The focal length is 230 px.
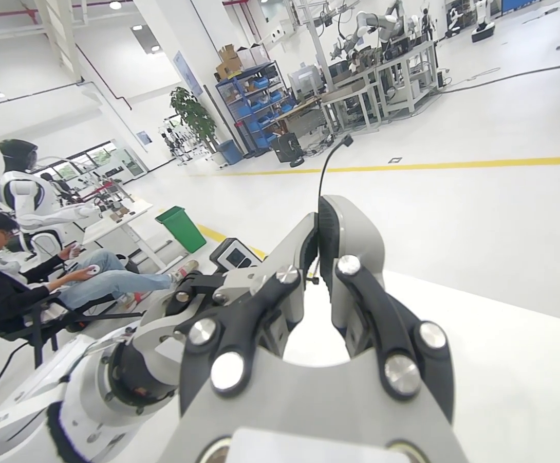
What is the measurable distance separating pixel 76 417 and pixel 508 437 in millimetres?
407

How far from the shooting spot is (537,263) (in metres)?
0.865

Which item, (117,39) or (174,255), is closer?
(174,255)

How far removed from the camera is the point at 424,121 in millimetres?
2585

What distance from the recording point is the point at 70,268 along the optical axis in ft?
6.713

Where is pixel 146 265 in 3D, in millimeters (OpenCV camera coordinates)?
(-1521, 364, 3054)

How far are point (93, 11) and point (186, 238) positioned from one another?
6504 millimetres

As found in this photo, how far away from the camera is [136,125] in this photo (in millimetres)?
6500

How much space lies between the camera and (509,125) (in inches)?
65.53

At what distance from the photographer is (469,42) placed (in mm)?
3960

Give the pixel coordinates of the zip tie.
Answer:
[322, 175]

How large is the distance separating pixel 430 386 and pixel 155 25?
5747mm

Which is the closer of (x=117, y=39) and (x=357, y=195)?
(x=357, y=195)

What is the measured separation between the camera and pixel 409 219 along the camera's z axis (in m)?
1.456

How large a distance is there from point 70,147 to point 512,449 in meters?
8.016

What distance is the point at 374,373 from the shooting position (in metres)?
0.060

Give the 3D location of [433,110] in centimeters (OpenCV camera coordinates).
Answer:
(212.0, -167.5, 270.3)

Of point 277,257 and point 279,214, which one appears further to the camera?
point 279,214
